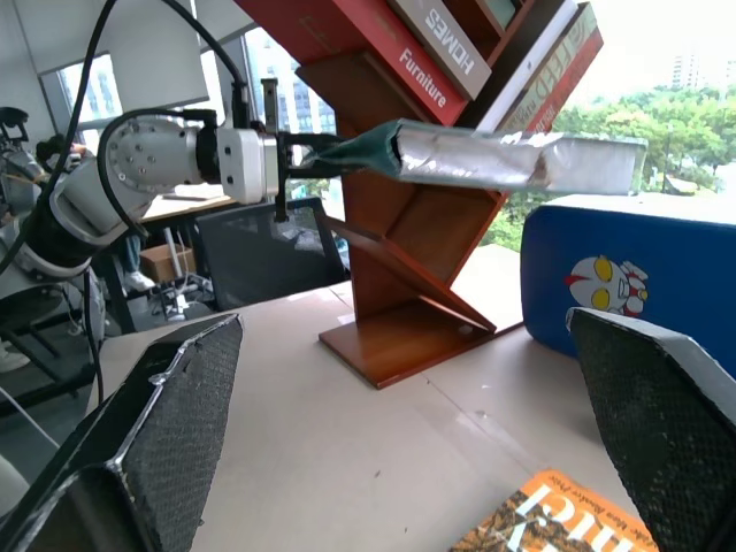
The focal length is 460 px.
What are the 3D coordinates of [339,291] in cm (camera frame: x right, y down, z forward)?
(-3.5, 2.6, 72.4)

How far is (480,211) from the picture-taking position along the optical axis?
49.2cm

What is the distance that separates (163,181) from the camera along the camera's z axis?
37.4 cm

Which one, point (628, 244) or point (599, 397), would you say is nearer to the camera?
point (599, 397)

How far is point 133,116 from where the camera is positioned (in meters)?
0.354

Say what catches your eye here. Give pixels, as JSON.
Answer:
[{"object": "teal-green book", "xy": [495, 155]}, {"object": "wooden bookshelf", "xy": [403, 277]}]

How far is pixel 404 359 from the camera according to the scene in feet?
1.637

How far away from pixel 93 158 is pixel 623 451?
420 mm

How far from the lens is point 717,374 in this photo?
0.065m

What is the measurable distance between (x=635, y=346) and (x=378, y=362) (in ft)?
1.415

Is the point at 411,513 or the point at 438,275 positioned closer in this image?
the point at 411,513

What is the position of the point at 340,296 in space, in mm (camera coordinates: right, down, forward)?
(-32, 32, 703)

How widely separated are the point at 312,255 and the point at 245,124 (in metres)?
0.719

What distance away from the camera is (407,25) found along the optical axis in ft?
1.254

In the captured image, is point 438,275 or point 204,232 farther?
point 204,232

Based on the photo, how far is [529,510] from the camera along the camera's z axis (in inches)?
11.33

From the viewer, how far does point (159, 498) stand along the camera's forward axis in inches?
2.50

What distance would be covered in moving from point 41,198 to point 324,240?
2.437ft
